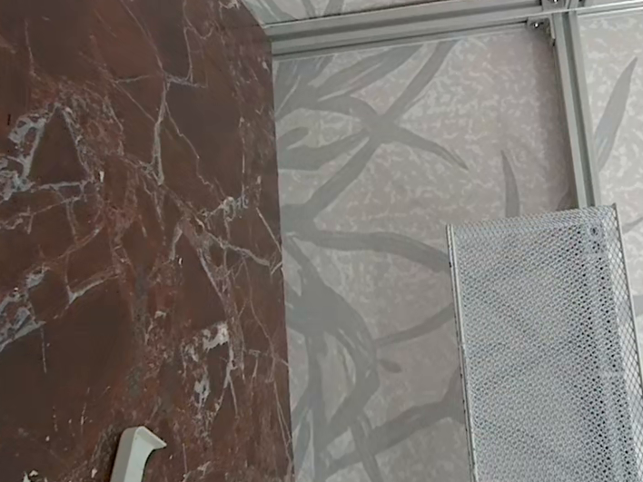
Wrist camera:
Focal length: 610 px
(1) How far does the spot at pixel (238, 355) lie from the point of view of this shot?
Solution: It's 569 millimetres away.
(2) How far from the camera would you say the spot at pixel (153, 46) is?
Solution: The depth is 477 millimetres.
(3) What's the distance to the spot at pixel (466, 98) from the camera position?
Solution: Roughly 752 millimetres.
(4) camera to the spot at pixel (327, 137) distance pls
Solution: It's roughly 786 millimetres from the lens.
(5) What's the distance from my viewpoint to the spot at pixel (150, 424)?
Solution: Roughly 420 millimetres.
(6) What distance separates the spot at pixel (600, 251) from the camera?
Solution: About 628 millimetres from the camera.
(7) If I drew a straight line from the spot at pixel (600, 251) to the spot at pixel (579, 405), how long would it be?
Solution: Roughly 158 millimetres in a straight line.
